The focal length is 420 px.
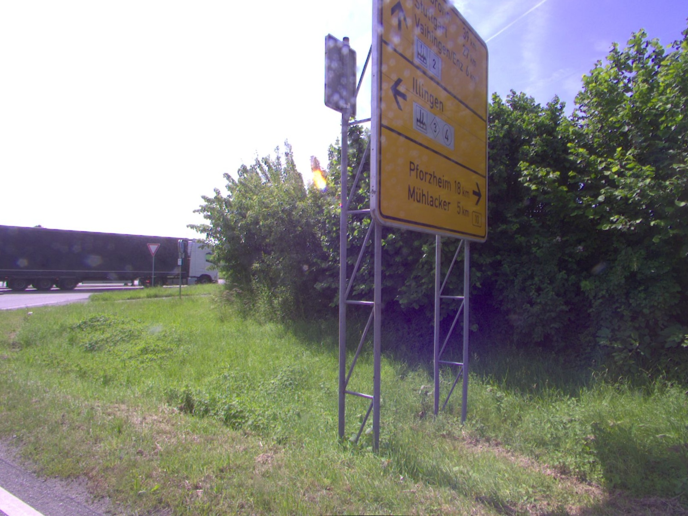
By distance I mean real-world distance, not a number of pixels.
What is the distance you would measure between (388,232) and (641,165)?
14.9ft

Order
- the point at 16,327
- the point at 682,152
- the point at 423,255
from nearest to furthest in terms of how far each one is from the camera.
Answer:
the point at 682,152, the point at 423,255, the point at 16,327

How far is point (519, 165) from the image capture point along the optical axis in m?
7.77

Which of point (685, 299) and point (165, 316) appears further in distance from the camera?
point (165, 316)

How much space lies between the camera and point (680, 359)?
18.7 ft

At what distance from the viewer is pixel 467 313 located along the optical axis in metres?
7.64

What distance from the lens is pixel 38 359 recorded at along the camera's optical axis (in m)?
7.99

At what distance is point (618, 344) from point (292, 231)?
7102 mm

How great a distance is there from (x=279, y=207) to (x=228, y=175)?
5.91 meters

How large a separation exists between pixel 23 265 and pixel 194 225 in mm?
19524

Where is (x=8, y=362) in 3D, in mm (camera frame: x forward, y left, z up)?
(7424, 5641, -1691)

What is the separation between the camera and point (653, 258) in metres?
6.41

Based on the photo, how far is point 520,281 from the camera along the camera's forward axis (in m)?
6.93

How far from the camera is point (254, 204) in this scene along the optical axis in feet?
33.0

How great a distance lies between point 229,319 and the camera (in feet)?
38.7

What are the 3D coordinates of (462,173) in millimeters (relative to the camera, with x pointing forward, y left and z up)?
(5011, -1429, 968)

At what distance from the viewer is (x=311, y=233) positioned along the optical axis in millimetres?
10914

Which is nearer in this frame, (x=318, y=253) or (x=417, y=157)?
(x=417, y=157)

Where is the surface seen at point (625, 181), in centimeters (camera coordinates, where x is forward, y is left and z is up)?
(555, -384, 100)

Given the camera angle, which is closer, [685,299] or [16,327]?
[685,299]

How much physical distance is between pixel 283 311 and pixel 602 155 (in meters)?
8.09

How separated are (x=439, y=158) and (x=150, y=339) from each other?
751 cm

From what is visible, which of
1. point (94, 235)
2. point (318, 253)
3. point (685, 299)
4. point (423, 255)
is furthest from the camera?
point (94, 235)
